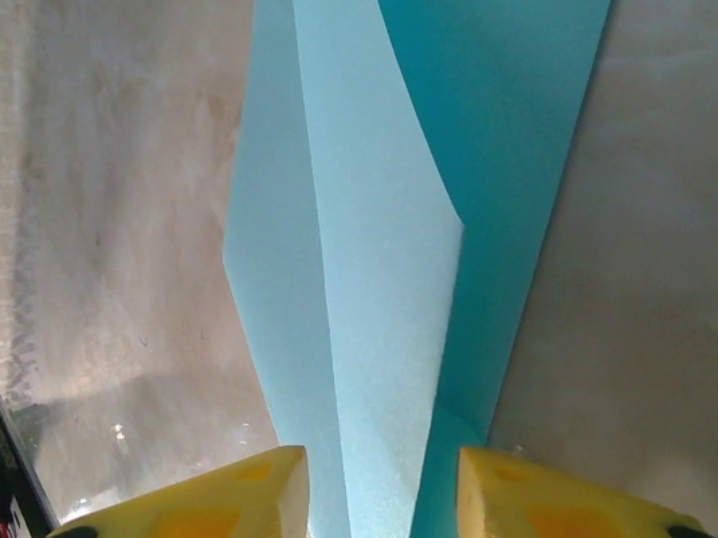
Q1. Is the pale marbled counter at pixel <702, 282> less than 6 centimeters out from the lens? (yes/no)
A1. no

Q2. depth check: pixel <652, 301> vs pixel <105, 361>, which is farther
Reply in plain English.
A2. My answer is pixel <105, 361>.

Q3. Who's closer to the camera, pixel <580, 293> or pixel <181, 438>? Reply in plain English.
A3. Going with pixel <580, 293>.

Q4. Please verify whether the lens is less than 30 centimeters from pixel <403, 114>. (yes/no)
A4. yes

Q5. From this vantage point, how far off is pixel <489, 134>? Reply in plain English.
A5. 9.3 centimeters or so.

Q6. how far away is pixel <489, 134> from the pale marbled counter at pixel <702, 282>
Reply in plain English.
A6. Close to 4.2 centimeters.

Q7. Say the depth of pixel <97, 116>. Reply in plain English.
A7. It's 22.8 centimeters away.

